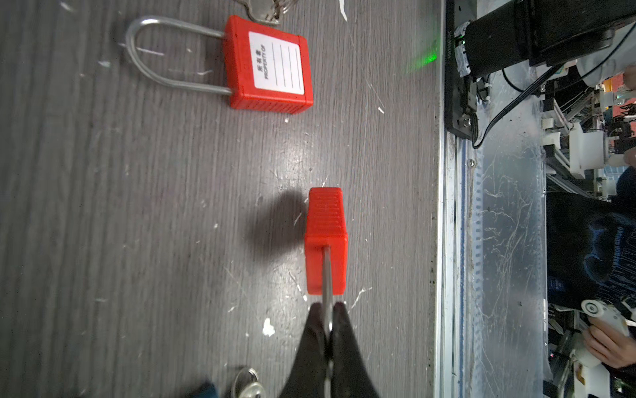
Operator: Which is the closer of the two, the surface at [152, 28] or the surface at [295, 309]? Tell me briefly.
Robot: It looks like the surface at [152, 28] is nearer.
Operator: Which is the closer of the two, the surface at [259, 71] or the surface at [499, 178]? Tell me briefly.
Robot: It looks like the surface at [259, 71] is nearer.
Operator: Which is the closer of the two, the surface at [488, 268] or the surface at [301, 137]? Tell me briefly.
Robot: It looks like the surface at [301, 137] is nearer.
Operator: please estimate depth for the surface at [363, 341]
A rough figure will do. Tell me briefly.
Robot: The depth is 19 cm.
